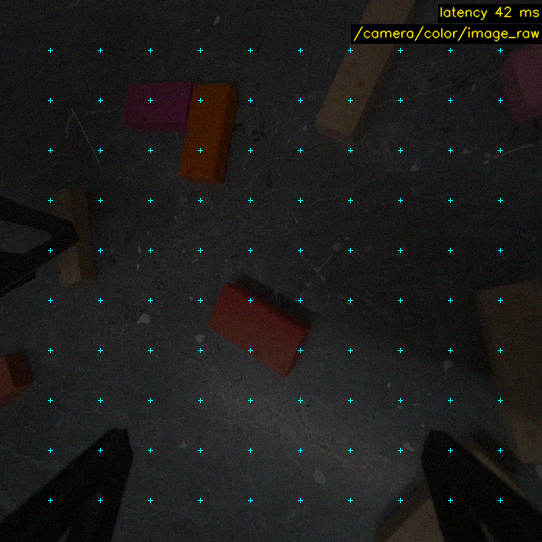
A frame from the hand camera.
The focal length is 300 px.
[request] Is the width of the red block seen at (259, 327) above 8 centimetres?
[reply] no
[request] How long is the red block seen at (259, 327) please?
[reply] Probably 6.1 centimetres.
